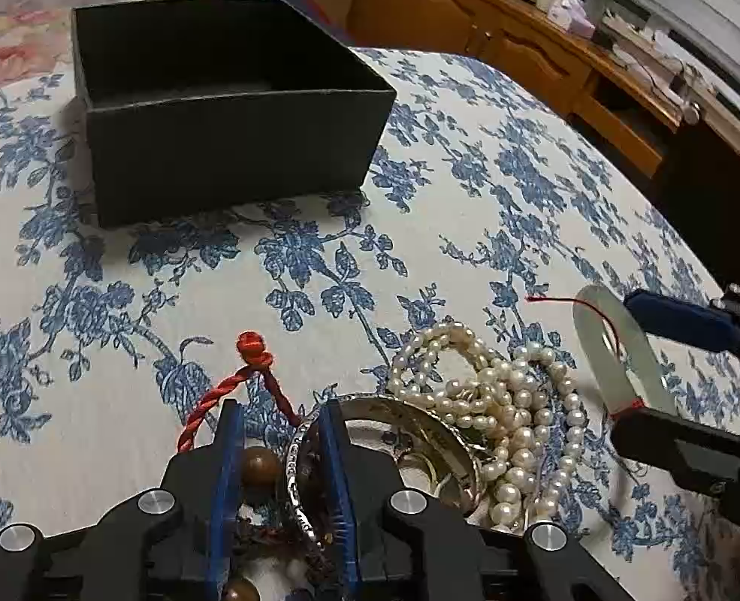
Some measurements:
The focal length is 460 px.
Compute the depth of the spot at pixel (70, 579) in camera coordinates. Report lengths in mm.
Around 55 mm.
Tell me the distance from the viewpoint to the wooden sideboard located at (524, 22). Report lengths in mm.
1179 mm or so.
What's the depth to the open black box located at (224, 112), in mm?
Around 149 mm.
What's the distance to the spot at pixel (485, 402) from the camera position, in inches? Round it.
6 in, roughly.
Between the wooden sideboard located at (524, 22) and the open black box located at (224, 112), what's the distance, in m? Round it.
Around 1.40 m.
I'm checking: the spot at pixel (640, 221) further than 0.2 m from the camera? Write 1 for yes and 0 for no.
1
